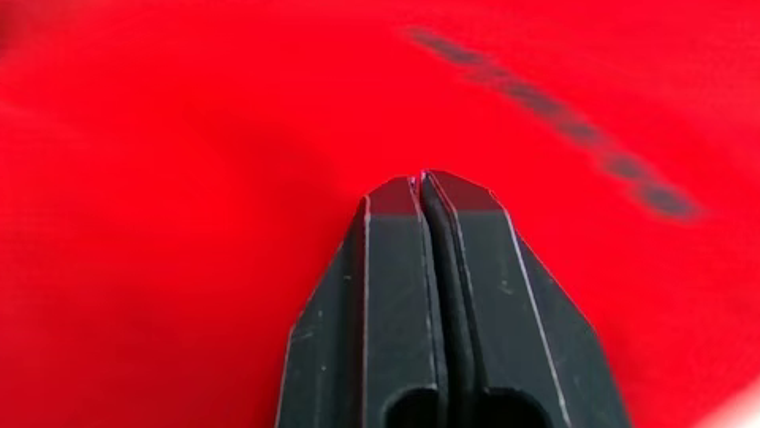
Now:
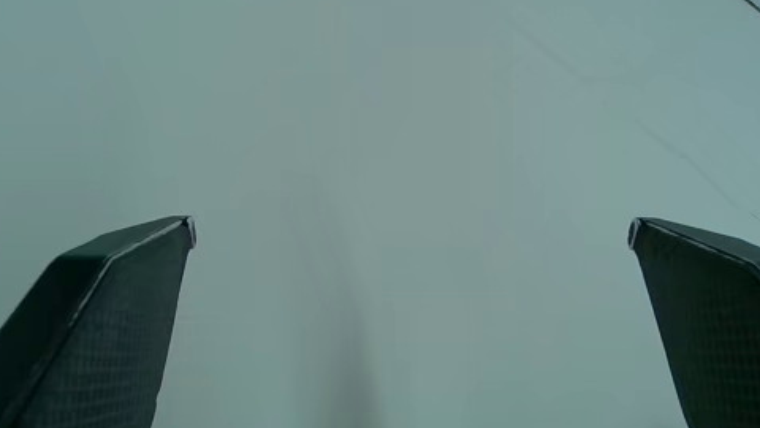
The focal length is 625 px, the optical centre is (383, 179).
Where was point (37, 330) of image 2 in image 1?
on the gripper
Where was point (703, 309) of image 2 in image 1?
on the gripper
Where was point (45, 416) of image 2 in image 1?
on the gripper
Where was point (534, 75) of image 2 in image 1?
out of view
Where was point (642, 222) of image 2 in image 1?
on the gripper
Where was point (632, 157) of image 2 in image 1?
out of view
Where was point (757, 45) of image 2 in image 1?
out of view
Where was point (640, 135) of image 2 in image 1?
out of view
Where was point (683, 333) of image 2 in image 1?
on the gripper
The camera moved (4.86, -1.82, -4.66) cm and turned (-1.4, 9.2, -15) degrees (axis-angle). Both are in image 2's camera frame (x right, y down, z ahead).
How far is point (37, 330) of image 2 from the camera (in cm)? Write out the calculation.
Same point in image 1: it moves with the camera, so can't triangulate
Depth ~ 6.2 cm
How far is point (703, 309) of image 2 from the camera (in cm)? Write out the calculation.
Same point in image 1: it moves with the camera, so can't triangulate
Depth ~ 8.0 cm
